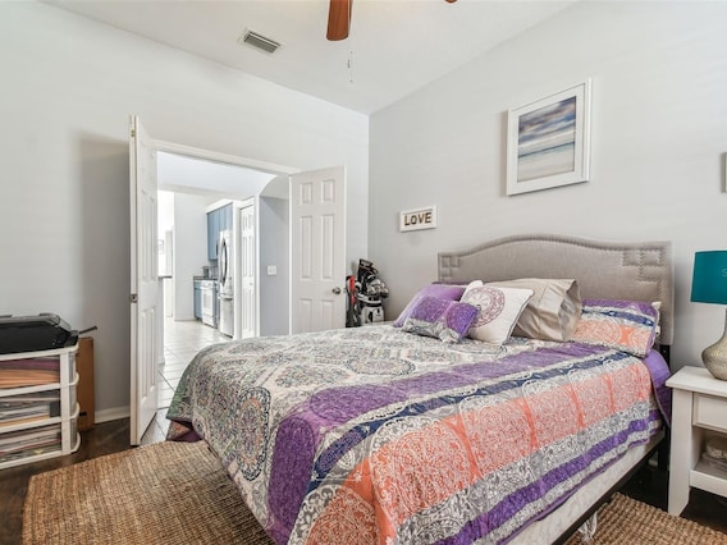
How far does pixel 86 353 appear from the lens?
8.60 ft

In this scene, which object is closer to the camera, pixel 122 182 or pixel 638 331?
pixel 638 331

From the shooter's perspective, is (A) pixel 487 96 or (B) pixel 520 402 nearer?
(B) pixel 520 402

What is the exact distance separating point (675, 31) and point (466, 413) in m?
2.65

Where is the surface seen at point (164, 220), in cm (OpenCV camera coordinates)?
(-475, -124, 852)

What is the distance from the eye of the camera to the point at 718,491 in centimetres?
166

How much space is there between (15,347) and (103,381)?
823mm

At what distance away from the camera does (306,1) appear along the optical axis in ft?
8.28

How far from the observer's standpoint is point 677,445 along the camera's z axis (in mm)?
1756

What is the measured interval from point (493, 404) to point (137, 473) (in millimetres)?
2058

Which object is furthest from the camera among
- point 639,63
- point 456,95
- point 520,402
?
point 456,95

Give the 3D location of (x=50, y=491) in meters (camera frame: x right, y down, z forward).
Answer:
(-1.63, 1.14, 1.85)

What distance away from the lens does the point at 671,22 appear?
218 centimetres

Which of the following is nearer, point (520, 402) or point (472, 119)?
point (520, 402)

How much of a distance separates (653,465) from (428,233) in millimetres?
2427

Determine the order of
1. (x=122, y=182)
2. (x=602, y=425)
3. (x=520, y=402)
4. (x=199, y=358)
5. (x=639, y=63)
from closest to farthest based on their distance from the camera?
(x=520, y=402) → (x=602, y=425) → (x=199, y=358) → (x=639, y=63) → (x=122, y=182)

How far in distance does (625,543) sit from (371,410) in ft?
4.65

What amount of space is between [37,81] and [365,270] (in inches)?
123

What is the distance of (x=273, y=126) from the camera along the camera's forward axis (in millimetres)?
3698

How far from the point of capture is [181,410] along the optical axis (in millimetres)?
1873

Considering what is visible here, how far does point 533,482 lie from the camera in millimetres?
1136

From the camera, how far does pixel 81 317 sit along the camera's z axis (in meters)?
2.71

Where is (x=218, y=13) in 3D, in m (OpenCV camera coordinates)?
(-1.08, -1.93, 2.67)
